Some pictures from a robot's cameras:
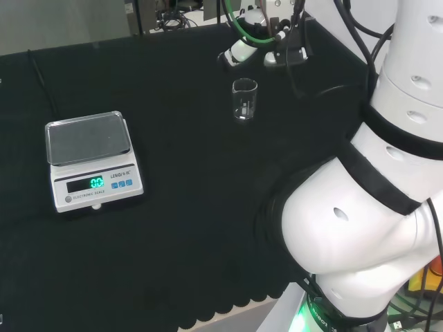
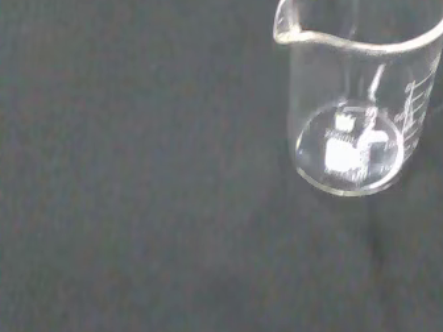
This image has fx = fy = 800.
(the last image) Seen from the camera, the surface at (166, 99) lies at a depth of four hundred forty-three millimetres.
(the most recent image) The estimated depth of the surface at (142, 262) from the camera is three hundred eighty-five millimetres.
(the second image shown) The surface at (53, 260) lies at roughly three hundred eighty-eight millimetres from the camera.
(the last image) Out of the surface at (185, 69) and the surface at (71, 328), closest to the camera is the surface at (71, 328).
